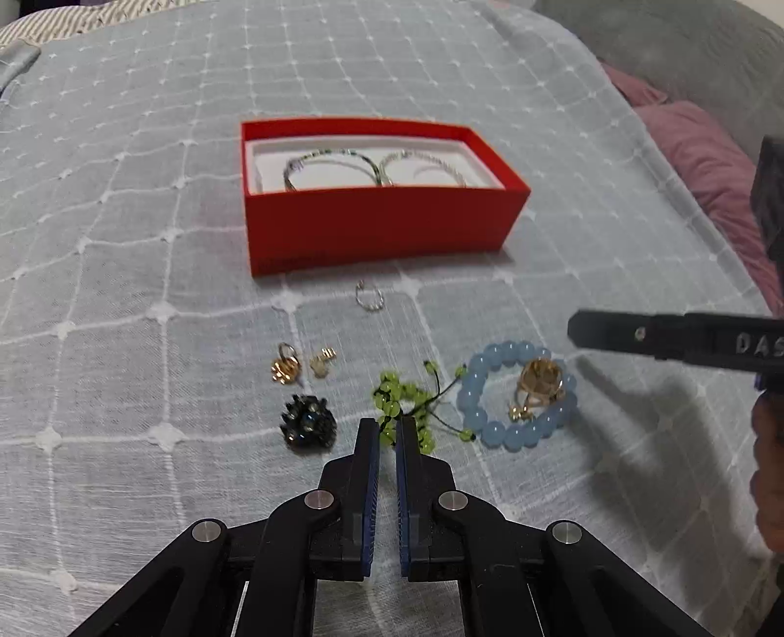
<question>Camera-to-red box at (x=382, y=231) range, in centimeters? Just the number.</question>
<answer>20.3</answer>
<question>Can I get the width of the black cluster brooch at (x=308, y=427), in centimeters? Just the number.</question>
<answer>2.4</answer>
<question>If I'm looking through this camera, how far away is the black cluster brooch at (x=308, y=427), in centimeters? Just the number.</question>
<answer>14.3</answer>
